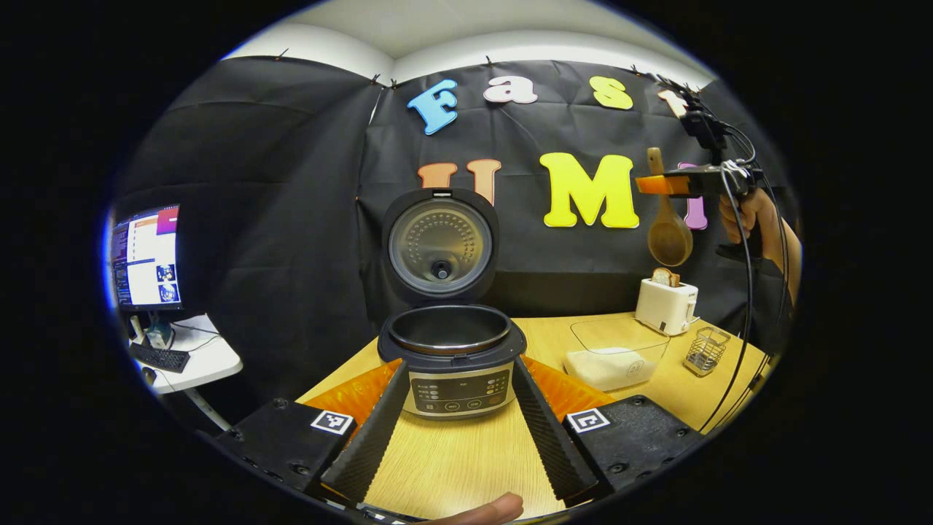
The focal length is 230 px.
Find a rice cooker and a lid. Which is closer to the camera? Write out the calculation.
Rice cooker: at (455, 358), depth ≈ 24.5 cm
Lid: at (442, 224), depth ≈ 40.0 cm
Depths: 24.5 < 40.0
Closer to the camera: rice cooker
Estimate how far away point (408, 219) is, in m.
0.383
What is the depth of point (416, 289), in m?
0.425
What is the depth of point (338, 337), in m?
0.782
